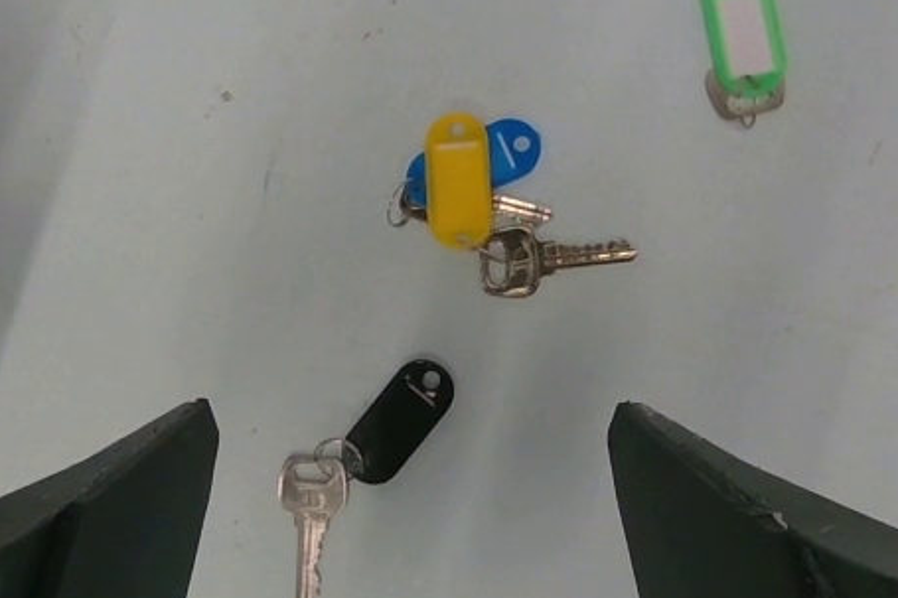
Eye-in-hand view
range to the black-tagged key @ (415,401) from gripper tips	11.7 cm
the green-tagged key @ (739,6) side-to-side offset from the gripper axis	11.1 cm to the right
side offset from the fingertips to the yellow tag @ (458,160)	1.6 cm to the right
fingers to the blue tag @ (512,139) forward along the tool axis	14.1 cm
the blue tag @ (512,139) left/right from fingers	3.4 cm to the right
forward gap from the jaw tips along the gripper's pointing direction to the yellow tag @ (458,160)	13.3 cm
